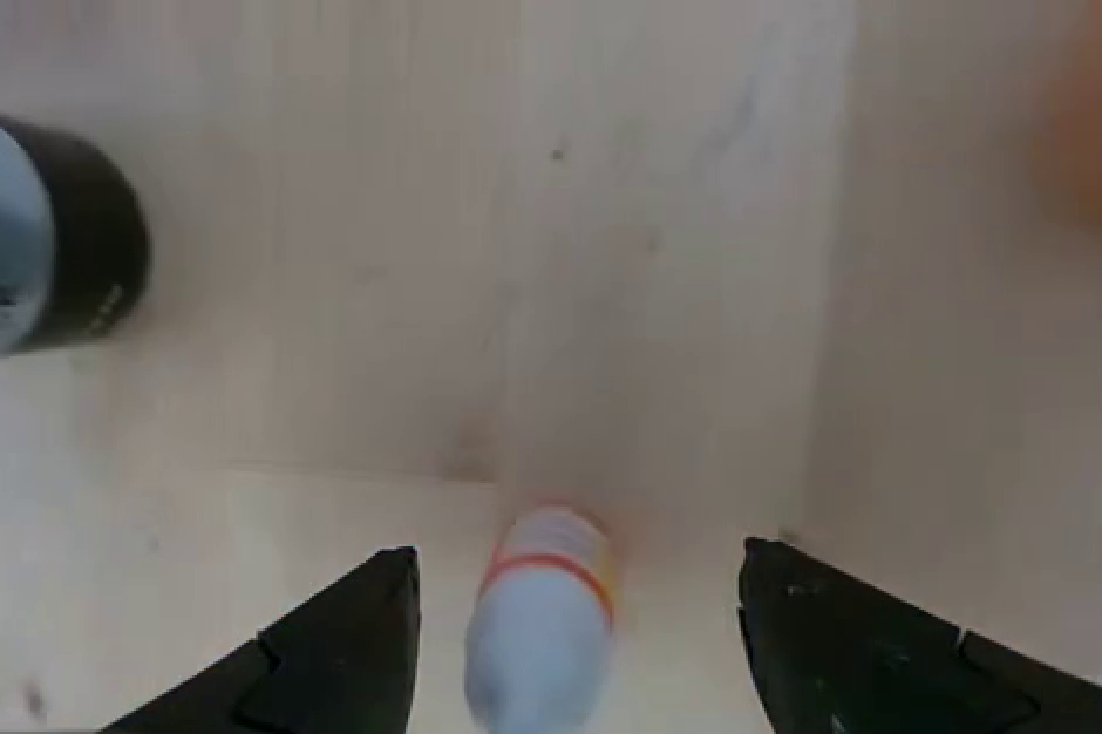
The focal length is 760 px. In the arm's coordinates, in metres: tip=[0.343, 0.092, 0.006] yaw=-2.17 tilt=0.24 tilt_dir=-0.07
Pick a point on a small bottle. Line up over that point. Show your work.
Small bottle: pixel (540, 620)
Spot straight below the gripper: (573, 561)
Error right in the image ≈ -0.004 m
Error up in the image ≈ 0.000 m
Image right, in the arm's axes = (cos(yaw), sin(yaw)) = (cos(-2.17), sin(-2.17)) = (-0.564, -0.826)
Image up, in the arm's axes = (-sin(yaw), cos(yaw)) = (0.826, -0.564)
Move = error right × image right + error up × image up = -0.004 × (-0.564, -0.826) + 0.000 × (0.826, -0.564) = (0.002, 0.003) m
Target = tip + move = (0.343, 0.092) + (0.002, 0.003) = (0.345, 0.095) m
Distance to move = √(0.002² + 0.003²) = 0.004 m
Already lined up (within 0.02 m)? 0.004 < 0.02, so yes
